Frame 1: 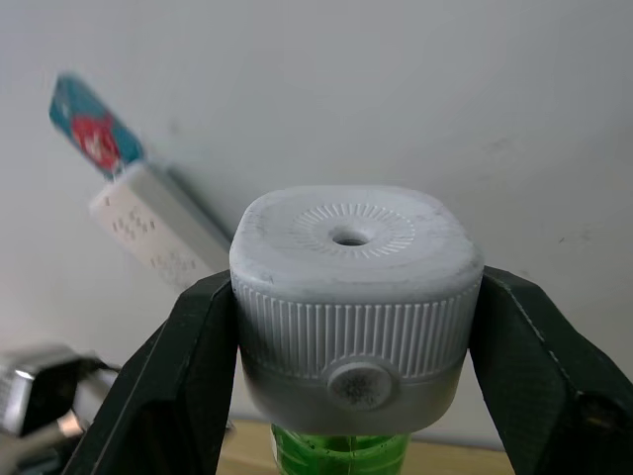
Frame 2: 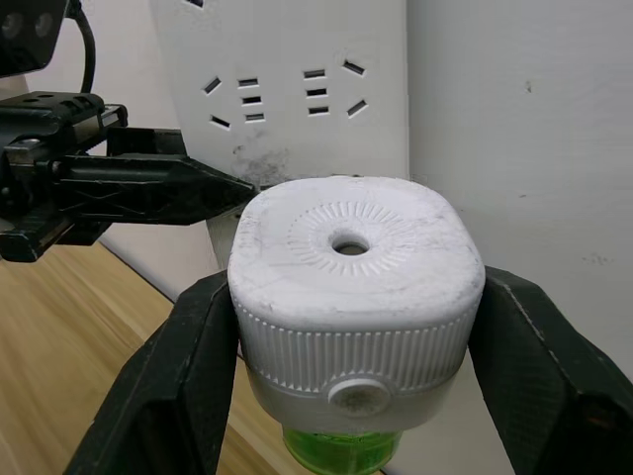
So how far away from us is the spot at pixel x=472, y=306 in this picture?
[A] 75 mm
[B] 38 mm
[A]
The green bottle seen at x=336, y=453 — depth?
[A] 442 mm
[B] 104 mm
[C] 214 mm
[B]
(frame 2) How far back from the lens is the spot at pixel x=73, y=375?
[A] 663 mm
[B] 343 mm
[B]
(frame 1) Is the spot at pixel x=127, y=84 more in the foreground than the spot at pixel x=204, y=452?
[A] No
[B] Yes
[A]
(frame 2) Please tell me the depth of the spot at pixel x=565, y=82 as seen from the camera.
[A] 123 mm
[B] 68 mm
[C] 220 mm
[A]
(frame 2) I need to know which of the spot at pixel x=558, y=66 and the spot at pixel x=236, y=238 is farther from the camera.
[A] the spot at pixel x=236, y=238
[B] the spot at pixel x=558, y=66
[B]
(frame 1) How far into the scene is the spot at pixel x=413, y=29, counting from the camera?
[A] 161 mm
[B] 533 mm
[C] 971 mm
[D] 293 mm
[A]
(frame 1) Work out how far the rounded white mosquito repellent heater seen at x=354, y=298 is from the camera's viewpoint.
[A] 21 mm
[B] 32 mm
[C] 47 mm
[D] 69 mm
[D]
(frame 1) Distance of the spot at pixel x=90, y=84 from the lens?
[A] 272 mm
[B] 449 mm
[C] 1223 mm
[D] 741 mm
[A]
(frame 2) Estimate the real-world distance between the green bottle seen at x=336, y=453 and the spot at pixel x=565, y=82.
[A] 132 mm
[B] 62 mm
[A]
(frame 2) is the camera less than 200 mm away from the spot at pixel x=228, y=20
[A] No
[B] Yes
[B]
